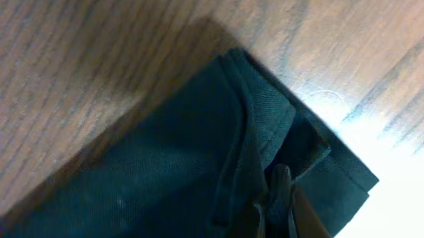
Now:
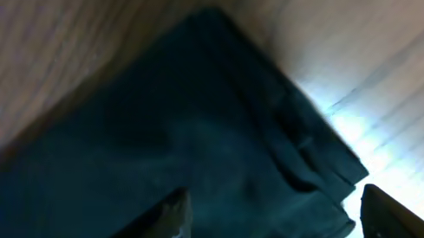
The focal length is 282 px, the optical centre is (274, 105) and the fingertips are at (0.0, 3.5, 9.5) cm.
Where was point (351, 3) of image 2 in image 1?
[347, 32]
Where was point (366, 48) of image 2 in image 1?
[363, 69]
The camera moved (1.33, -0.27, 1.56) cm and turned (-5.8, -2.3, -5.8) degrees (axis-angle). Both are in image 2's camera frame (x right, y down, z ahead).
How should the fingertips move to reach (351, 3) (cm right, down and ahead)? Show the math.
In image 1: (347, 32)
Lens distortion: small
Without the rotation = (347, 32) rotated by (5.8, 2.3, 5.8) degrees = (371, 8)
Parallax in x = 371 - 351 = 20 px
Pixels from centre = 371 - 274 = 97 px
Depth = (focal length · move right - pixels from centre · move ahead) / parallax = (282 · 1.33 - 97 · 1.56) / 20 = (375.06 - 151.32) / 20 = 223.74 / 20 = 11.2 cm
Right of the camera = (x - centre x) · depth / focal length = (351 - 274) · 11.2 / 282 = 3.1 cm
Down from the camera = (y - centre y) · depth / focal length = (3 - 105) · 11.2 / 282 = -4.1 cm
Offset = (right, down, depth) - fingertips = (3.1, -4.1, 11.2) - (0.0, 3.5, 9.5) = (3.1, -7.6, 1.7) cm
Would closing now pinch that exact spot? no
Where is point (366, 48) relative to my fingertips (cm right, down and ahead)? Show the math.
In image 1: (363, 69)
Lens distortion: small
Without the rotation = (363, 69) rotated by (5.8, 2.3, 5.8) degrees = (382, 49)
Parallax in x = 382 - 366 = 16 px
Pixels from centre = 382 - 274 = 108 px
Depth = (focal length · move right - pixels from centre · move ahead) / parallax = (282 · 1.33 - 108 · 1.56) / 16 = (375.06 - 168.48) / 16 = 206.58 / 16 = 12.9 cm
Right of the camera = (x - centre x) · depth / focal length = (366 - 274) · 12.9 / 282 = 4.2 cm
Down from the camera = (y - centre y) · depth / focal length = (48 - 105) · 12.9 / 282 = -2.6 cm
Offset = (right, down, depth) - fingertips = (4.2, -2.6, 12.9) - (0.0, 3.5, 9.5) = (4.2, -6.1, 3.4) cm
Would closing now pinch that exact spot? no
